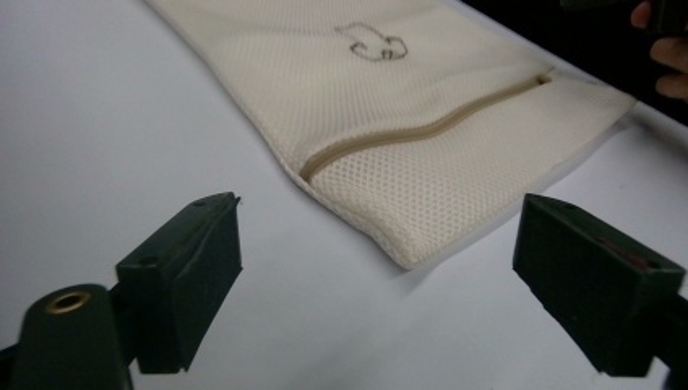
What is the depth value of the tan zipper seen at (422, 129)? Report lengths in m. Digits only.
0.241
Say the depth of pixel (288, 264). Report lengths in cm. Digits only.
16.6
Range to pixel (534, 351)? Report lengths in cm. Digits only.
16.3
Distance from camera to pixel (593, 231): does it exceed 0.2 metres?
no
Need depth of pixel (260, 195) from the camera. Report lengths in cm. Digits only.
19.0
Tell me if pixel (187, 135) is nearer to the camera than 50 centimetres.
yes
